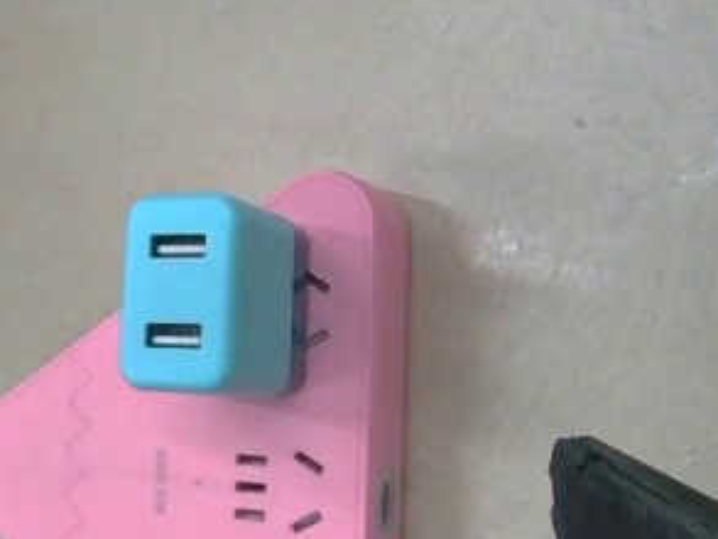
* **distance from the teal plug seen at (207, 300) to the spot at pixel (182, 111):** 12 cm
* **depth at the teal plug seen at (207, 300):** 21 cm
* **closer to viewer the spot at pixel (214, 349) vs the spot at pixel (706, 405):** the spot at pixel (214, 349)
* **measured depth of the spot at pixel (160, 329):** 21 cm
